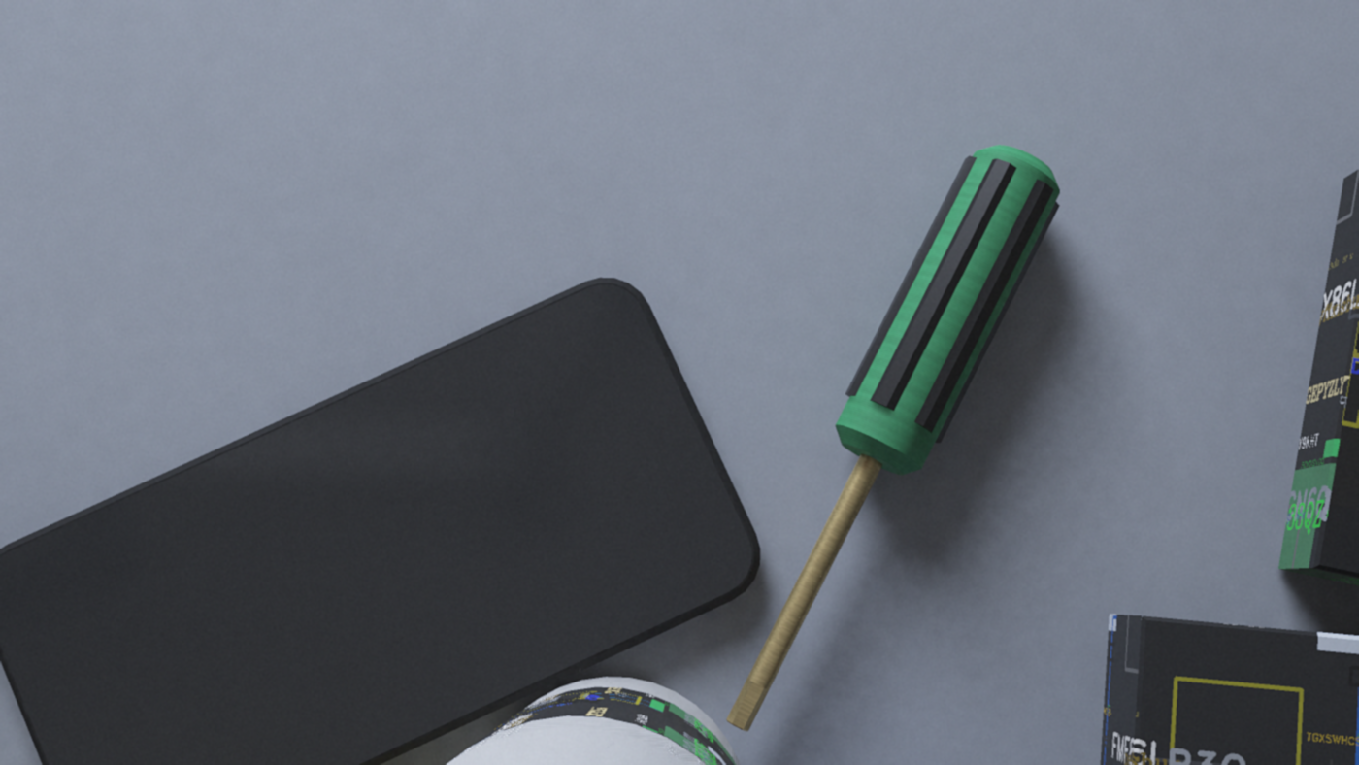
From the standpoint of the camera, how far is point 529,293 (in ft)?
1.24

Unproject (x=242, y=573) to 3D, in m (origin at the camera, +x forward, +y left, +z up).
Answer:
(0.361, 0.095, -0.041)

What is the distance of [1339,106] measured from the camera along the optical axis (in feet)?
1.25

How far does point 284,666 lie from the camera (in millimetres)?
359

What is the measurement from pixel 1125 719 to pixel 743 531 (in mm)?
89

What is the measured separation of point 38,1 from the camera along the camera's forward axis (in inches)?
15.20

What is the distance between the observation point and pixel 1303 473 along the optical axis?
14.32 inches

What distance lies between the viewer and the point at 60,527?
1.190 ft

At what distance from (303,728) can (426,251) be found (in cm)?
10.8

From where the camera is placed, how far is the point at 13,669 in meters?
0.36

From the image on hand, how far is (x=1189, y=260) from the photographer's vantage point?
37.6 cm

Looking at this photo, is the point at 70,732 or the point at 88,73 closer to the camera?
the point at 70,732

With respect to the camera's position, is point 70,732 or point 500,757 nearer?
point 500,757

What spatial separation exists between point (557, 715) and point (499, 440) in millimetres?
117

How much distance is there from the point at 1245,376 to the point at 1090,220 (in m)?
0.05

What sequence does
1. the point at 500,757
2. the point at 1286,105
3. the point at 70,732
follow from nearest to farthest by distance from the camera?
the point at 500,757, the point at 70,732, the point at 1286,105

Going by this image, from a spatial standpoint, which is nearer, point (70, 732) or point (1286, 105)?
point (70, 732)

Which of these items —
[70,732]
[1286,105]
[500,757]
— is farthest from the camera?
[1286,105]

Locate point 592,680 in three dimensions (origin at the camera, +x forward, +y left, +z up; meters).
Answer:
(0.359, 0.019, -0.064)

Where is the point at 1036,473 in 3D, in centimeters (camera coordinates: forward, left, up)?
(37.1, -7.9, -2.0)

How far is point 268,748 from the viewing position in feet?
1.17

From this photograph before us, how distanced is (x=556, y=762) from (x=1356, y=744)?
0.19 m

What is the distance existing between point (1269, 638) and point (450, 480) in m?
0.17
